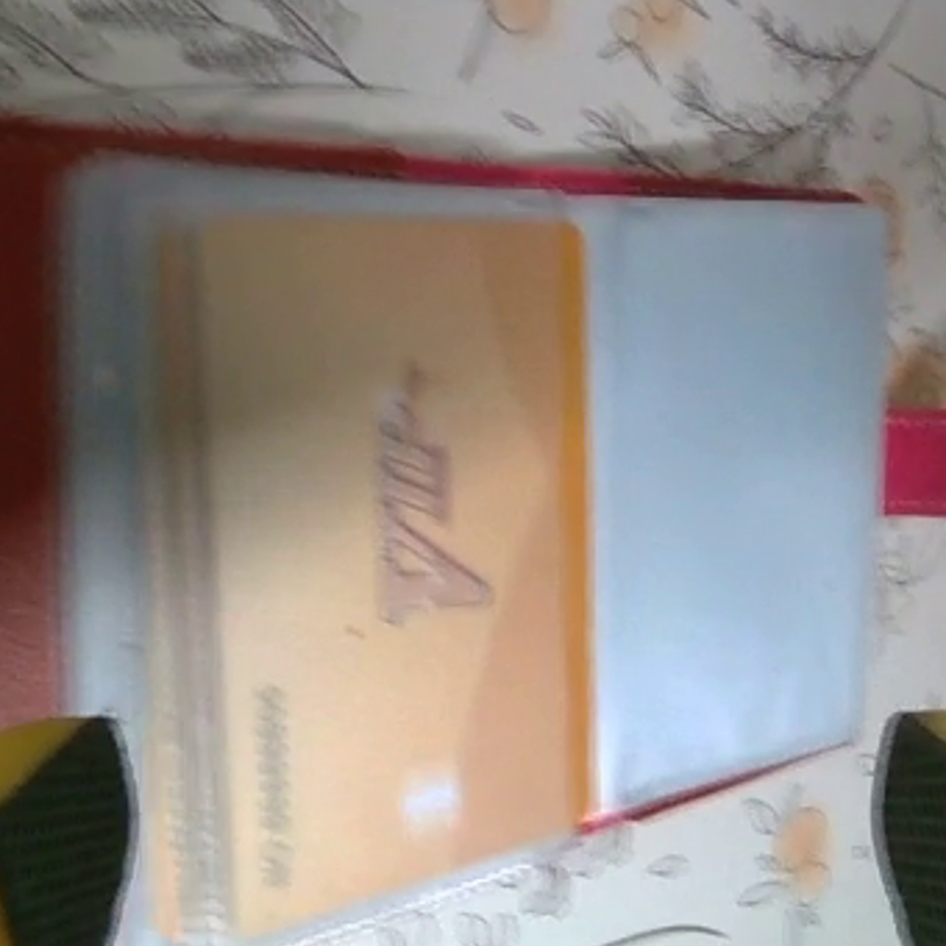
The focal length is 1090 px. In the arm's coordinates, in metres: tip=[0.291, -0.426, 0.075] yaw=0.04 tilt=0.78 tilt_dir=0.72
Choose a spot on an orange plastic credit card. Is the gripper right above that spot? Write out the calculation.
Orange plastic credit card: pixel (363, 566)
Going straight down, the gripper lands at: (271, 659)
Offset right in the picture ≈ 0.012 m
Offset up in the picture ≈ 0.010 m
Picture right, in the arm's axes = (cos(yaw), sin(yaw)) = (cos(0.04), sin(0.04)) = (0.999, 0.040)
Picture up, in the arm's axes = (-sin(yaw), cos(yaw)) = (-0.040, 0.999)
Move = offset right · picture right + offset up · picture up = 0.012 · (0.999, 0.040) + 0.010 · (-0.040, 0.999) = (0.012, 0.010) m
New position = tip + move = (0.291, -0.426) + (0.012, 0.010) = (0.303, -0.416) m
Distance to move = √(0.012² + 0.010²) = 0.016 m
Lined up (within 0.02 m)? 0.016 < 0.02, so yes
